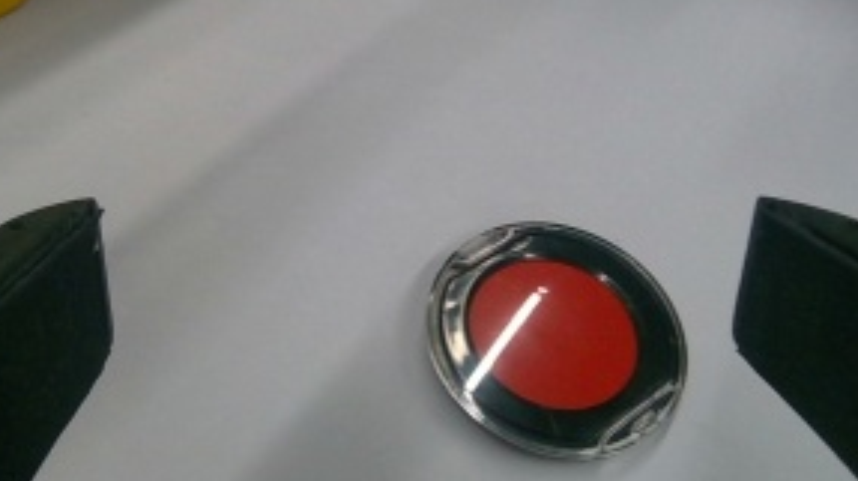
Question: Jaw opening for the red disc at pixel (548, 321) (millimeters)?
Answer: I'd put it at 40 mm.

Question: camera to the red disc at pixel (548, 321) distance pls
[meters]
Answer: It's 0.157 m away.

